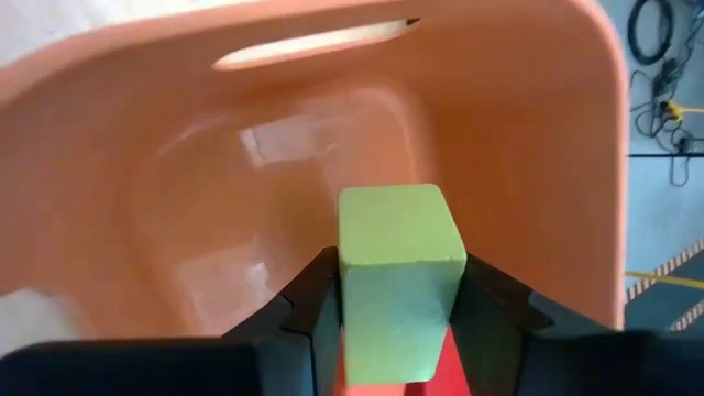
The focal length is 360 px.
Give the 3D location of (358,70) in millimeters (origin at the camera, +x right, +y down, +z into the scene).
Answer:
(2, -48, 133)

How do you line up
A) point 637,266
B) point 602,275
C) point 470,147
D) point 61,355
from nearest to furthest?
point 61,355 < point 602,275 < point 470,147 < point 637,266

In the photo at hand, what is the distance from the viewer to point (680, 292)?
7.137 feet

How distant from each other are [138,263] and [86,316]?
0.025 metres

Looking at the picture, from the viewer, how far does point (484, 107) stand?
4.95 inches

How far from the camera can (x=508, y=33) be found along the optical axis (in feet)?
0.299

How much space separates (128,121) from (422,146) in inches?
4.33

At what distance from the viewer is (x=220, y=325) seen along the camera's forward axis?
0.140m

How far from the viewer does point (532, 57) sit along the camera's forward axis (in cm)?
9.7

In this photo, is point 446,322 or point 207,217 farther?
point 207,217

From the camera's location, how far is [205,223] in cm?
13.0

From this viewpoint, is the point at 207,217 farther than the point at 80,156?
Yes

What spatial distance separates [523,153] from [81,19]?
14.4 cm

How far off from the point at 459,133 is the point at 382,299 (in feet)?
0.270

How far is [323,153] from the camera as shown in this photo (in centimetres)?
14.4

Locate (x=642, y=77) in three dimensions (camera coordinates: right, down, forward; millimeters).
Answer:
(1286, -542, 1577)

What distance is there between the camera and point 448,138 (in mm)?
148

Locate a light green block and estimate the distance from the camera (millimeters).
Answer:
(398, 238), 86 millimeters
